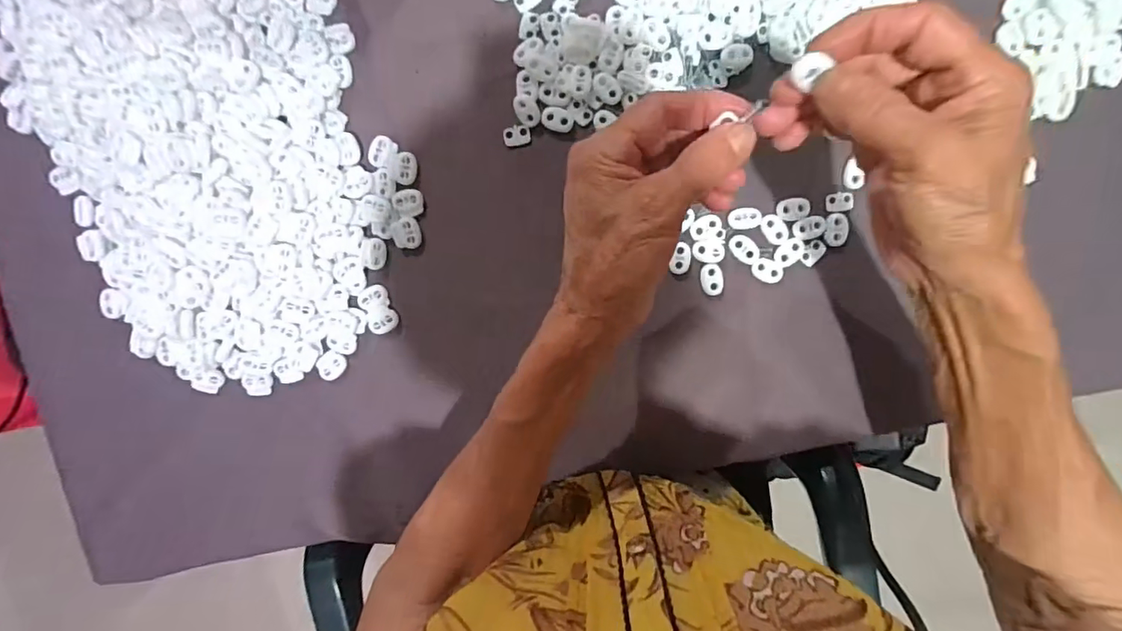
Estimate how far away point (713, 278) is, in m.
0.363
